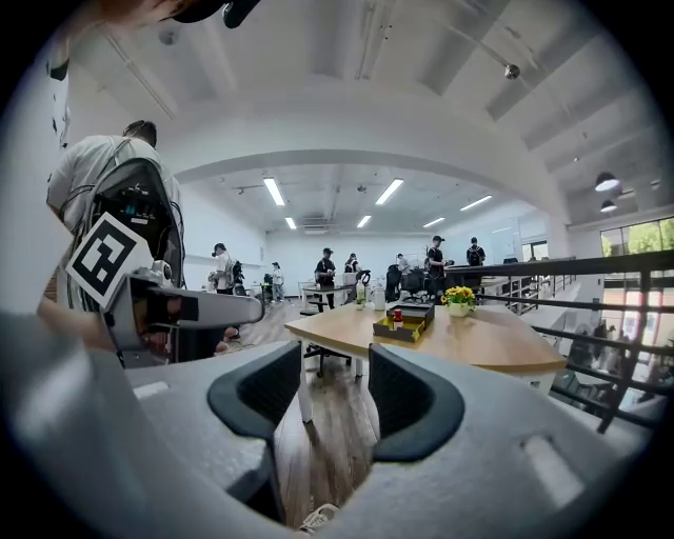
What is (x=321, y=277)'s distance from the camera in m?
3.46

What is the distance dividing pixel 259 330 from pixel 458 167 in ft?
13.20

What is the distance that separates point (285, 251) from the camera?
609.2 cm

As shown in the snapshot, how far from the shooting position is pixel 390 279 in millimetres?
3411

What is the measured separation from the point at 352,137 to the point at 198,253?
3408 millimetres

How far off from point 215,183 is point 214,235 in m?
1.19

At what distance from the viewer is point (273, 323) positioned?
3182mm

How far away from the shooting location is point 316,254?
6.12 m

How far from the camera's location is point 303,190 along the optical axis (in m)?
4.08

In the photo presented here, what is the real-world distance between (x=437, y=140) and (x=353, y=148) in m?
1.11

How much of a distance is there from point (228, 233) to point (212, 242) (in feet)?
2.40

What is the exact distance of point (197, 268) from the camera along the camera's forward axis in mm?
2630

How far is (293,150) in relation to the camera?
1.22m

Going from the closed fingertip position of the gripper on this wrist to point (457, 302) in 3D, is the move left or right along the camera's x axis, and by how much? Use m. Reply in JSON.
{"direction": "right", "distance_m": 0.688}

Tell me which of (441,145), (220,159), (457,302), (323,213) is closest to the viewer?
(457,302)

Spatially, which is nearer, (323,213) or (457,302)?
(457,302)

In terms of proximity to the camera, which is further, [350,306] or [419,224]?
[419,224]

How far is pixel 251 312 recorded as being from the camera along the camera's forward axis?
5.53 inches

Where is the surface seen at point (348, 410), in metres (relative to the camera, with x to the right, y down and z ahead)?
(0.089, 1.089, 0.974)

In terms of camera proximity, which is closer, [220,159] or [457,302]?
[457,302]

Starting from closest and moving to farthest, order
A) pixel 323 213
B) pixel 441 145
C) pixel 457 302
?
pixel 457 302
pixel 441 145
pixel 323 213

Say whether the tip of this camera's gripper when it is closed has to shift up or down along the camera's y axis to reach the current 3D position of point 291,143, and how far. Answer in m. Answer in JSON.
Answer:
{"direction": "up", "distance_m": 1.193}

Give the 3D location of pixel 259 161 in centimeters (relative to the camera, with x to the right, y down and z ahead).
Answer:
(-74.7, -103.3, 129.7)

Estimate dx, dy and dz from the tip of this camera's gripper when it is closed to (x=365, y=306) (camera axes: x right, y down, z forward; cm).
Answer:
(24.5, 26.5, 114.3)

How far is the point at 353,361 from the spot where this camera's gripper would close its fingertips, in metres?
1.65

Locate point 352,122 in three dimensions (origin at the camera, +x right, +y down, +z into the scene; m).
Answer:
(0.161, -1.466, 1.279)

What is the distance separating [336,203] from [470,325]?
17.229 ft
